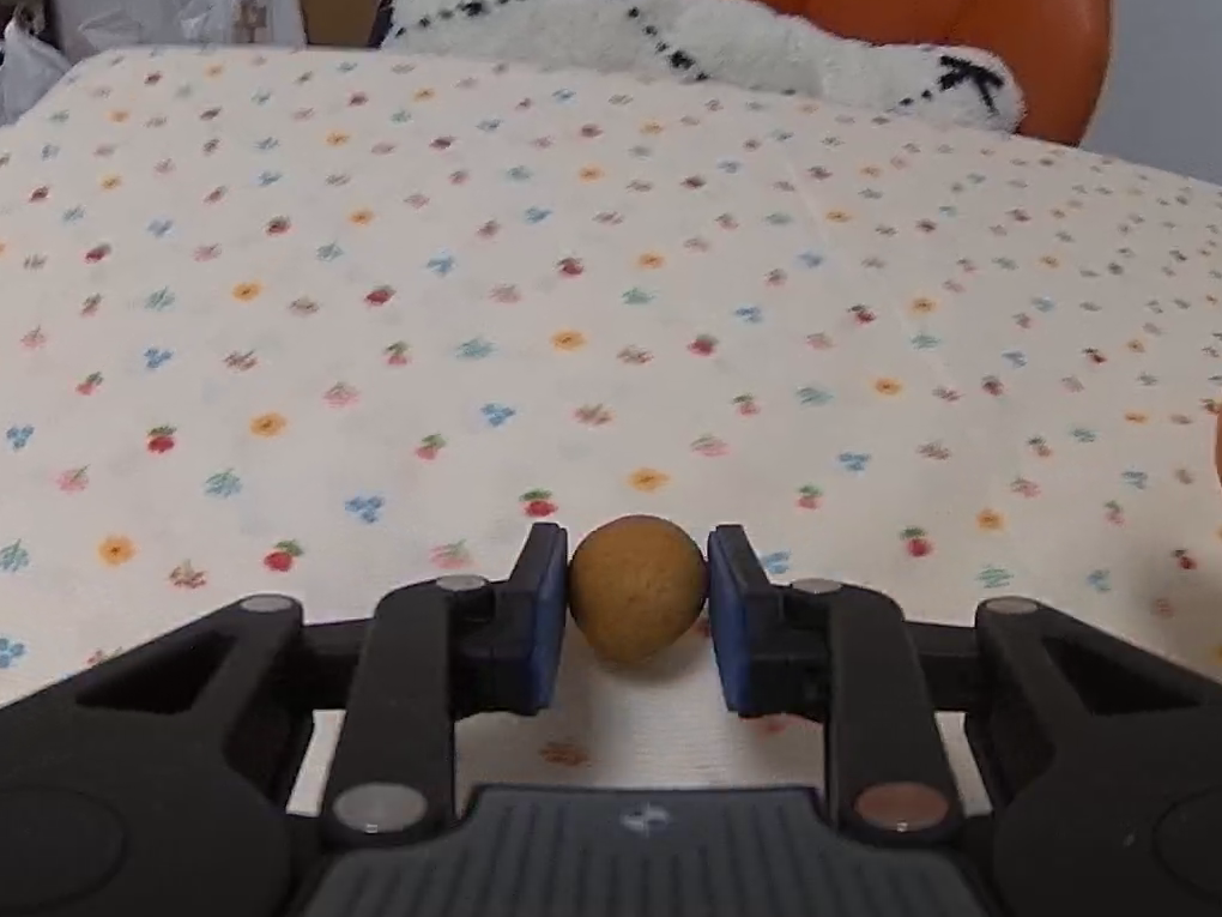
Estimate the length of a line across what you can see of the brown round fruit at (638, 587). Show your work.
Actual span ≈ 2.3 cm
Edges: (599, 528), (674, 641)
Span in the image = sqrt((674 - 599)^2 + (641 - 528)^2) = 136 px
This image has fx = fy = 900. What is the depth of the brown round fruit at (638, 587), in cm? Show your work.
Distance from the camera = focal length * actual span / span in the image = 900 * 2.3 / 136 = 15.2 cm
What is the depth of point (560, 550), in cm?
14.6
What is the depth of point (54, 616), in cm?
14.3
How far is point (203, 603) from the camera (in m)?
0.155
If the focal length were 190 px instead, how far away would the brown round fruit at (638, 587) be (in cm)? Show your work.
Distance from the camera = focal length * actual span / span in the image = 190 * 2.3 / 136 = 3.2 cm
